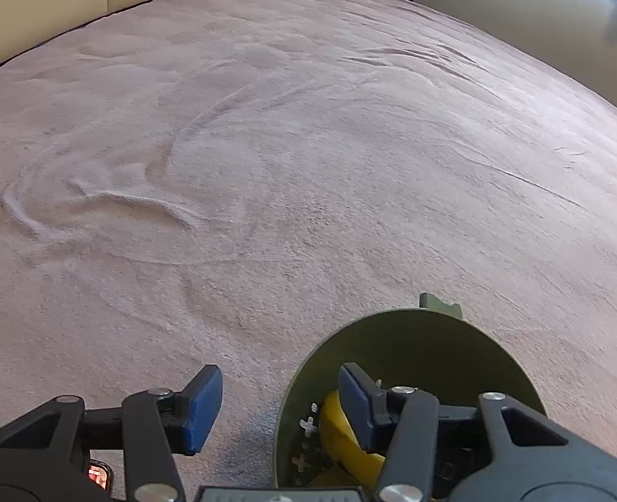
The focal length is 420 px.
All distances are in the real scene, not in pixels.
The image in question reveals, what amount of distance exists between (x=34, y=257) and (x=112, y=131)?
21.2 centimetres

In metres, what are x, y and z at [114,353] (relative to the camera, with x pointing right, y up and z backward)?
(-0.145, -0.076, -0.284)

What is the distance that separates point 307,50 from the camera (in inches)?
29.52

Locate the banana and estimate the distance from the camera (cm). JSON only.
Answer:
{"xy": [339, 443], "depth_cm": 22.6}

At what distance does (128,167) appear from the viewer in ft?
1.398

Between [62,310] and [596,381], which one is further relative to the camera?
[596,381]

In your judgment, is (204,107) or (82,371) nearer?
(82,371)

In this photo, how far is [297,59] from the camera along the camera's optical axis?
708 mm

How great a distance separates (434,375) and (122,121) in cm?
46.7

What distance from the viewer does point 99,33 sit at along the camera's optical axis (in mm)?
694

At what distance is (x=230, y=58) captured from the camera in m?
0.667

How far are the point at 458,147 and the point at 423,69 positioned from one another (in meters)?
0.308

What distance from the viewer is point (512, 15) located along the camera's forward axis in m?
1.696

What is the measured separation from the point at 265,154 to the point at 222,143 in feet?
0.179

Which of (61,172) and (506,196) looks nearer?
(61,172)

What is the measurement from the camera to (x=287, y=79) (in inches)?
25.14

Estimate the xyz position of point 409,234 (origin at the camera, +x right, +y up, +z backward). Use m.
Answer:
(0.108, 0.019, -0.438)

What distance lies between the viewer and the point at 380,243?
42.0cm
